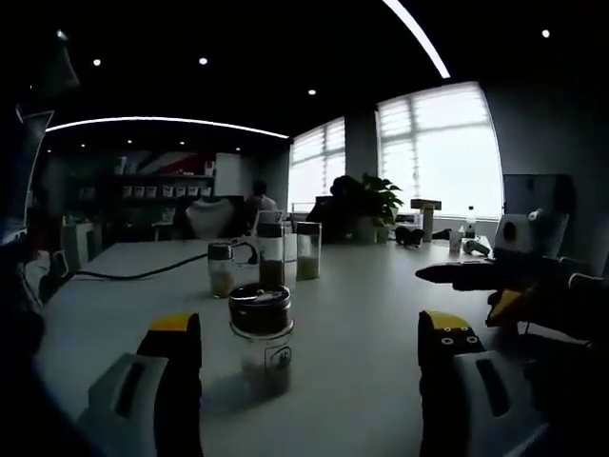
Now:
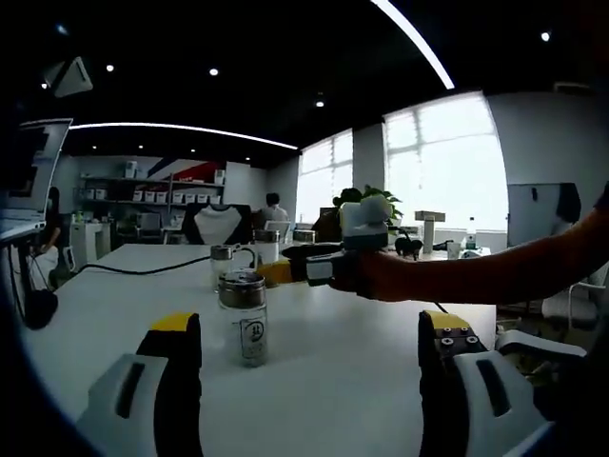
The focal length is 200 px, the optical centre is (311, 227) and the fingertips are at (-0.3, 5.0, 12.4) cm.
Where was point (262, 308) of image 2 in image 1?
[288, 332]
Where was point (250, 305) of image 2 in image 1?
[276, 328]
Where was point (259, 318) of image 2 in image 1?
[286, 343]
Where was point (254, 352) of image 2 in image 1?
[280, 380]
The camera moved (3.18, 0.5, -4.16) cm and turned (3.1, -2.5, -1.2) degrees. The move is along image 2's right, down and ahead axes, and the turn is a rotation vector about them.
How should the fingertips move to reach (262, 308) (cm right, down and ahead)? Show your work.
Match in image 1: (288, 332)
Lens distortion: small
Without the rotation = (288, 332) rotated by (-3.1, 2.5, 1.2) degrees = (294, 345)
Disparity in y = 345 − 308 = 37 px
Pixels from centre = 345 − 227 = 118 px
Depth = (focal length × move down − pixels from centre × move ahead) / disparity = (200 × 0.5 − 118 × (-4.16)) / 37 = (100 − (-490.88)) / 37 = 590.88 / 37 = 16.0 cm
Right of the camera ≈ -4.3 cm
Down from the camera ≈ 7.1 cm
From the fingertips = (right, down, depth) − fingertips = (-4.3, 7.1, 16.0) − (-0.3, 5.0, 12.4) = (-4.0, 2.1, 3.6) cm
Would closing now pinch that exact spot? no
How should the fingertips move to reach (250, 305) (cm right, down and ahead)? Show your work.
Match in image 1: (276, 328)
Lens distortion: small
Without the rotation = (276, 328) rotated by (-3.1, 2.5, 1.2) degrees = (282, 341)
Disparity in y = 341 − 305 = 36 px
Pixels from centre = 341 − 227 = 114 px
Depth = (focal length × move down − pixels from centre × move ahead) / disparity = (200 × 0.5 − 114 × (-4.16)) / 36 = (100 − (-474.24)) / 36 = 574.24 / 36 = 16.0 cm
Right of the camera ≈ -5.3 cm
Down from the camera ≈ 6.7 cm
From the fingertips = (right, down, depth) − fingertips = (-5.3, 6.7, 16.0) − (-0.3, 5.0, 12.4) = (-5.0, 1.7, 3.6) cm
Would closing now pinch that exact spot? no
